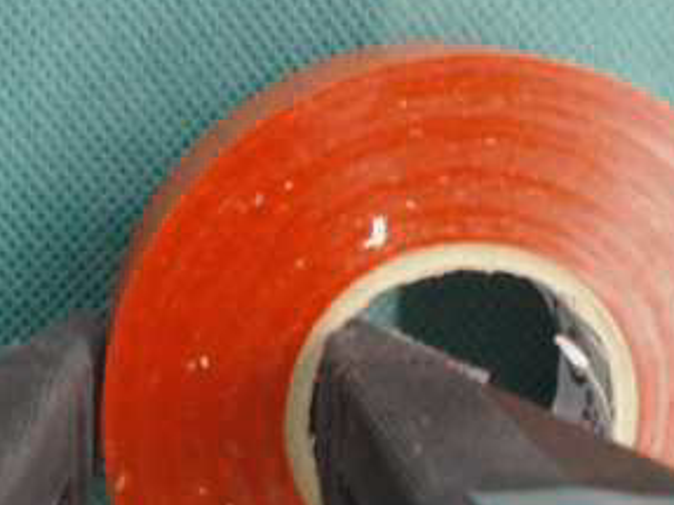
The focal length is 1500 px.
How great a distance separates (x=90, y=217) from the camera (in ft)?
0.534

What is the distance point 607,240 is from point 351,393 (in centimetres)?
3.1

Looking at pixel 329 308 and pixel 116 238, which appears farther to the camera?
pixel 116 238

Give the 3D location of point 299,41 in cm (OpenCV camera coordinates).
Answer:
(-0.4, -2.3, 16.6)

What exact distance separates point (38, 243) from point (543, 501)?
0.080m

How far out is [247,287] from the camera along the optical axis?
14.1cm

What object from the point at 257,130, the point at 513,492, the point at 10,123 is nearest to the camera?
the point at 513,492

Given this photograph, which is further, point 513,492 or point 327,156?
point 327,156

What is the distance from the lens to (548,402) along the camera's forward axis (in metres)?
0.175

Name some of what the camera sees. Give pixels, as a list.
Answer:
- orange-red roll (463, 358)

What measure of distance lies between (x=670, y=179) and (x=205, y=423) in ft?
0.161

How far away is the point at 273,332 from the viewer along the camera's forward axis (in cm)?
14.2

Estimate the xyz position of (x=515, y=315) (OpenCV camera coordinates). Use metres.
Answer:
(0.020, 0.007, 0.172)

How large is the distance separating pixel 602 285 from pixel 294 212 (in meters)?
0.030

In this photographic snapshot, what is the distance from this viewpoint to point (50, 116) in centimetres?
16.0

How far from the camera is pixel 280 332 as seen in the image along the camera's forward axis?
0.143m

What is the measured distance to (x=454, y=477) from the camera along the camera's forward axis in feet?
0.341

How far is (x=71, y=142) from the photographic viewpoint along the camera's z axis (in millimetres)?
161
